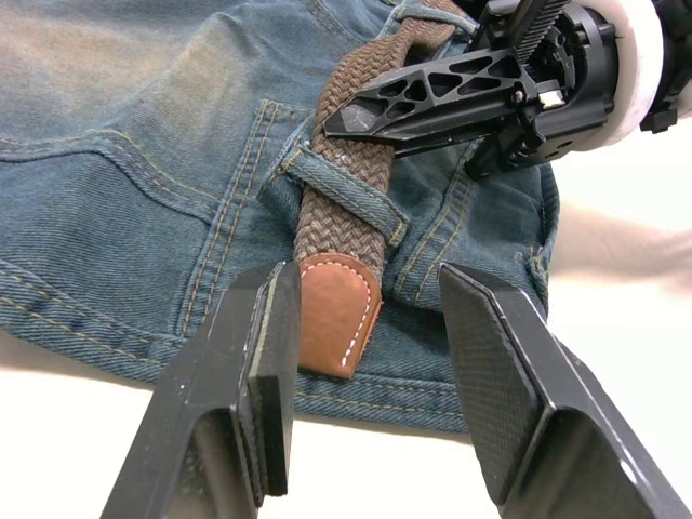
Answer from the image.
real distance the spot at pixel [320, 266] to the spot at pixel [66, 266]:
80 mm.
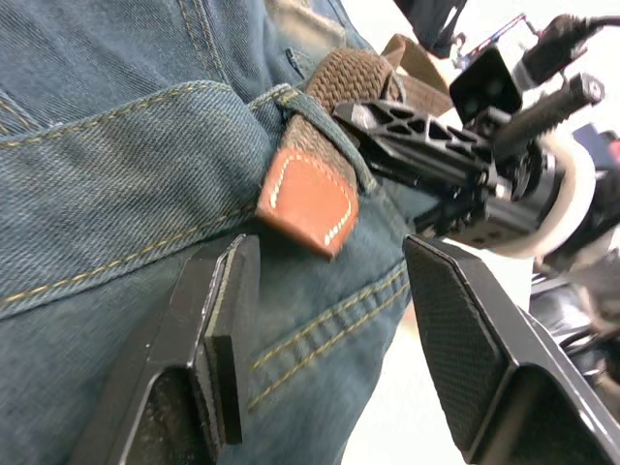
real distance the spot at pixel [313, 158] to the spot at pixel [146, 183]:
52 mm.
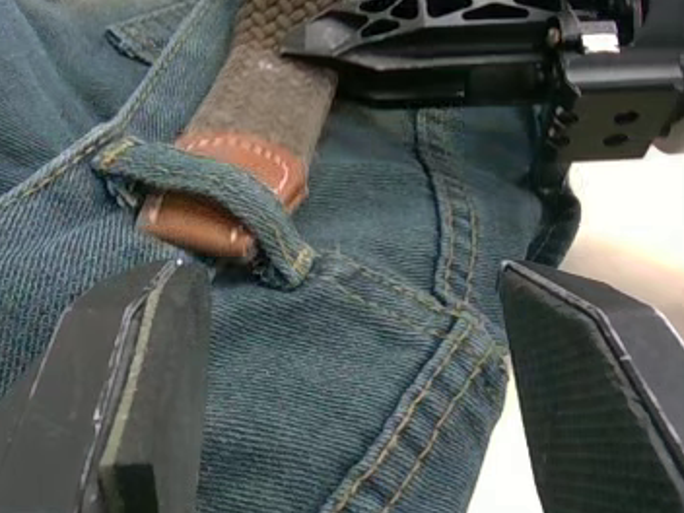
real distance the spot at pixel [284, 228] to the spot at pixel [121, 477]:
121 mm.
